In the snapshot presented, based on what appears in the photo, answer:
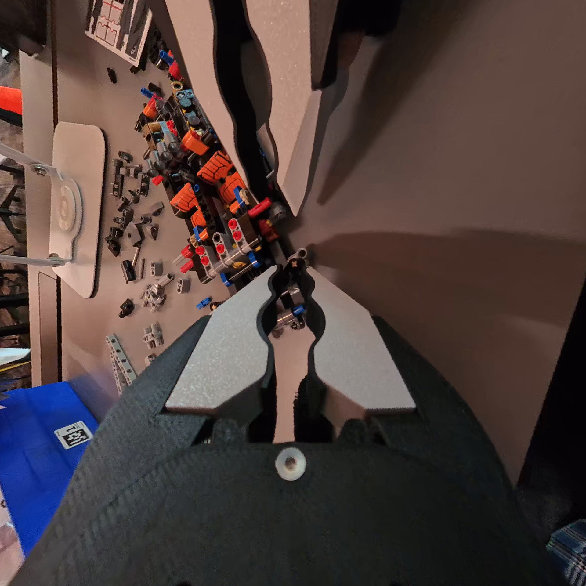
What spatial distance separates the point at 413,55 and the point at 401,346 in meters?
0.149

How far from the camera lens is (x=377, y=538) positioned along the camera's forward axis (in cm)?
4.0

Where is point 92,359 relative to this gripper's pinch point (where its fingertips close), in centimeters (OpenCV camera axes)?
(-29.5, 11.4, 21.0)

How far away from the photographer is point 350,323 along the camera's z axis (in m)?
0.090

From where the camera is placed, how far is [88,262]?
33.6 centimetres

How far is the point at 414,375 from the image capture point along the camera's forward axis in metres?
0.071

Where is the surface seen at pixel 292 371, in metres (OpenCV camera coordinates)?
(0.000, 0.058, 0.179)

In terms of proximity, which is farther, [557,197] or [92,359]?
[92,359]

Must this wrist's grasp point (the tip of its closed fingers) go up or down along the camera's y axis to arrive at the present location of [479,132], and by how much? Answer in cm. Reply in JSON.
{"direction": "up", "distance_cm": 5.9}

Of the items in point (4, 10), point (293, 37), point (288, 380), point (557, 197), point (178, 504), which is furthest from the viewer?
point (4, 10)

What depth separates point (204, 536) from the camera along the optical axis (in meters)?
0.040

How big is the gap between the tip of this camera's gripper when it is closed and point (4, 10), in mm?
562

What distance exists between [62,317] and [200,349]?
1.610 feet

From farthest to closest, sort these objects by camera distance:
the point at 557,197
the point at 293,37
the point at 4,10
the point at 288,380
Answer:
1. the point at 4,10
2. the point at 288,380
3. the point at 557,197
4. the point at 293,37

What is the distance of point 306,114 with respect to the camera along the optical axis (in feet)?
0.316

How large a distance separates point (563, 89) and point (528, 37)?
0.028 meters

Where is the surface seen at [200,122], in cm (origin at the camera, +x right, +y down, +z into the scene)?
(-6.3, -11.8, 16.9)

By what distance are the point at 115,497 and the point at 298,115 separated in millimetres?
125

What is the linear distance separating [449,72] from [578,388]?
155 mm

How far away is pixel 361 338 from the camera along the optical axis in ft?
0.276

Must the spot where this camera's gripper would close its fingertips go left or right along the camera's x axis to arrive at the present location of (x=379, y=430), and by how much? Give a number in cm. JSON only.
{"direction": "right", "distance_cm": 2.1}

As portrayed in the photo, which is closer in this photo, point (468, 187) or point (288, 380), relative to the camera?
point (468, 187)

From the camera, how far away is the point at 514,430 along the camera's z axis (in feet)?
0.380

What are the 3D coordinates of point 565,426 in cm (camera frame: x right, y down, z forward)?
(11.8, 5.8, 10.6)

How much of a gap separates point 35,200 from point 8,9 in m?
0.257

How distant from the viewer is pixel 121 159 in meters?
0.281

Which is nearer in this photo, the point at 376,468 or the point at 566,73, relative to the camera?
the point at 376,468
